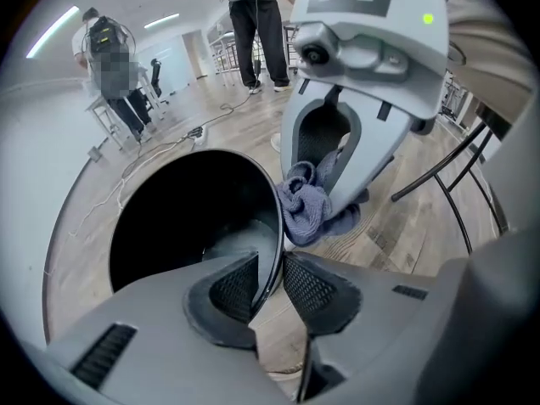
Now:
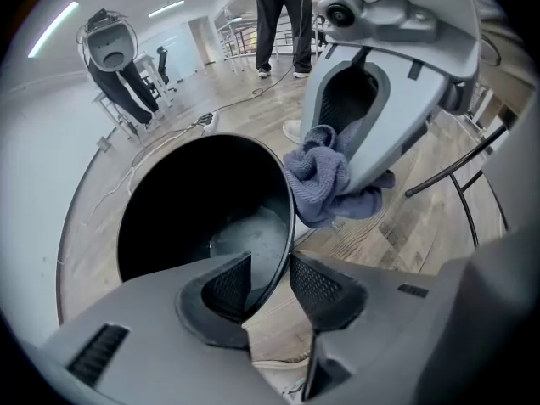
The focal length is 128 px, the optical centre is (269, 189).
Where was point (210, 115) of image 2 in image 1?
[200, 128]
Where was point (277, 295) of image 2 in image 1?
[269, 306]
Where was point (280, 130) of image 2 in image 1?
[268, 143]
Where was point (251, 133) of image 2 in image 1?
[241, 147]
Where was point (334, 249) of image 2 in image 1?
[325, 254]
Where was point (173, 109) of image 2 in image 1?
[165, 122]
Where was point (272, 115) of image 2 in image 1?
[261, 128]
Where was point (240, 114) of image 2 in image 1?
[230, 127]
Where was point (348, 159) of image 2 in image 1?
moved
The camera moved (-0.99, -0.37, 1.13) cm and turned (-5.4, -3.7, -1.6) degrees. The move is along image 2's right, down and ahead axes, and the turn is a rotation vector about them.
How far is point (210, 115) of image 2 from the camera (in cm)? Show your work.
Match in image 1: (200, 128)
Lens distortion: too large to triangulate
Depth by eye ≈ 70.3 cm
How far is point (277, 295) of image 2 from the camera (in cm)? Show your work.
Match in image 1: (269, 306)
Lens distortion: too large to triangulate
Depth by eye ≈ 24.7 cm
